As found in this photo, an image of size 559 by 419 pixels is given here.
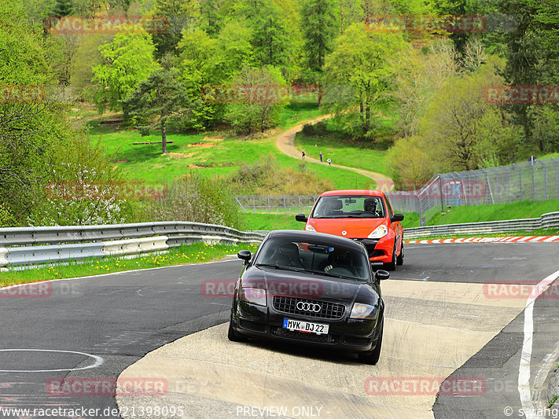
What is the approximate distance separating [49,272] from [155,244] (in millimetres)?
6939

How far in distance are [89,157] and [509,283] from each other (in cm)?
1853

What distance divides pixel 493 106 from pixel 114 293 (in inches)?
2034

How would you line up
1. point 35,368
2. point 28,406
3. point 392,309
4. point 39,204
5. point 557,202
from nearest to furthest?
point 28,406 < point 35,368 < point 392,309 < point 39,204 < point 557,202

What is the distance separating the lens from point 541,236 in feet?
106

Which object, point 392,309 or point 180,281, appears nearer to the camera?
point 392,309

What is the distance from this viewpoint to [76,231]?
17.7 m

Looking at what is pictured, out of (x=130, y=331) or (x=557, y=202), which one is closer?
(x=130, y=331)

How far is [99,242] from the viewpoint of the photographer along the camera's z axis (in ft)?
61.3

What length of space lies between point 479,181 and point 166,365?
4217cm

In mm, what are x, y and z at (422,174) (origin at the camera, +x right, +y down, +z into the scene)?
(13516, -3341, 68632)

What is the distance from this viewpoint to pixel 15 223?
27292mm

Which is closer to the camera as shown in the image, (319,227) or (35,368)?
(35,368)

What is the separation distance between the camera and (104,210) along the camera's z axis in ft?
87.6

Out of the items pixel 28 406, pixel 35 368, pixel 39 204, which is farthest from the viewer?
pixel 39 204

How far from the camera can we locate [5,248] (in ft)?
48.2

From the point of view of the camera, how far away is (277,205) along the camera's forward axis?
249 feet

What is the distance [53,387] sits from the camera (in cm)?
591

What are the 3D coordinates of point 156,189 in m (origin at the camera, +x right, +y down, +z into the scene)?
(-5.70, -0.91, 33.78)

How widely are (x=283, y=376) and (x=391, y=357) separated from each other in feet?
7.03

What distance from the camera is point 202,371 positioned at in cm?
700

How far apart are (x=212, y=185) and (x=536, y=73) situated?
20947 millimetres

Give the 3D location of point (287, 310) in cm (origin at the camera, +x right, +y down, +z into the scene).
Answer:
(9, 114, 821)
